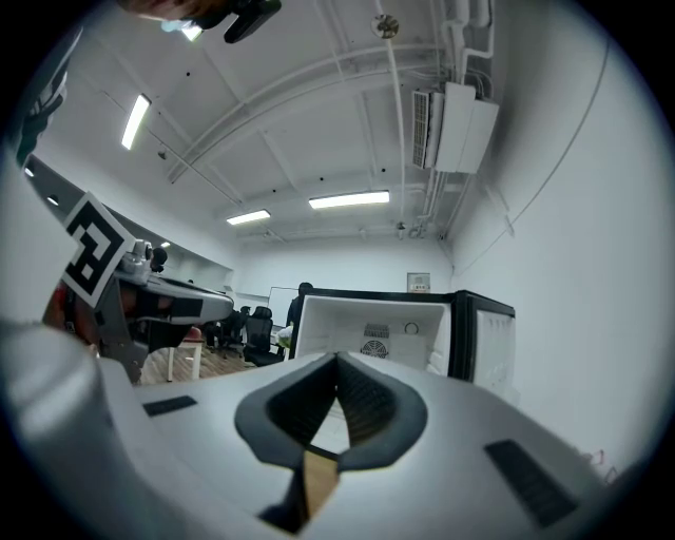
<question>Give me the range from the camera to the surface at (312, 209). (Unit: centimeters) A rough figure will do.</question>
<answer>About 319 cm.</answer>
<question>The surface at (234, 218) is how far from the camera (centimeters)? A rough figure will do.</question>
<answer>About 297 cm.</answer>
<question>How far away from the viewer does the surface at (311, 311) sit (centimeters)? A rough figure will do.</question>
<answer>About 46 cm.</answer>
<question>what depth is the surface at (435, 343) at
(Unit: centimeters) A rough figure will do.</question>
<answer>About 36 cm.</answer>
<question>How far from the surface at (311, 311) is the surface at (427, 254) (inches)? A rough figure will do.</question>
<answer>About 127 in.</answer>
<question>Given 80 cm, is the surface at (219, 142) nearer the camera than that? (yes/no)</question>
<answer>No.</answer>
